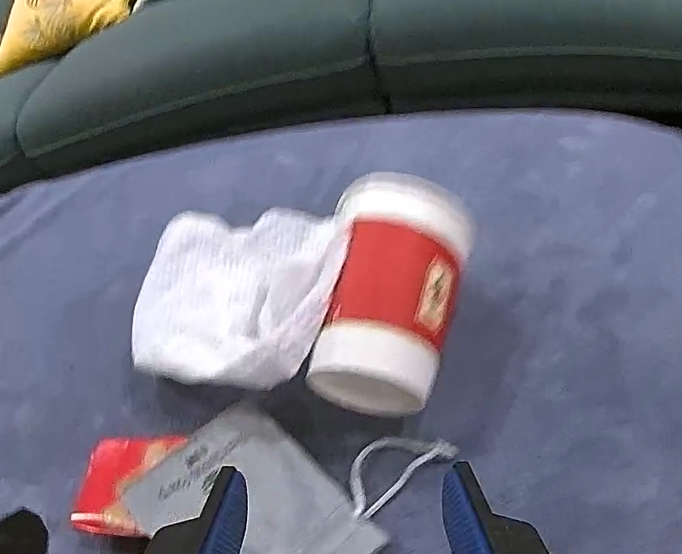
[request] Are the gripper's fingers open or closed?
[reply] Open
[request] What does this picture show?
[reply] A gripper reaches over a blue surface holding a red and white cup, a crumpled white cloth, a grey drawstring pouch and a red packet, with a dark green sofa behind.
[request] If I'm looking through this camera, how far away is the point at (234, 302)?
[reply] 25.4 cm
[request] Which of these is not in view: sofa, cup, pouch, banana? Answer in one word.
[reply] Banana
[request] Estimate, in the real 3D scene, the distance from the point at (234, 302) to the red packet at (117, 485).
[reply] 10.6 cm
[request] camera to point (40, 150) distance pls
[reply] 86.3 cm
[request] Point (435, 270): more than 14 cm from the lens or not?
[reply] yes
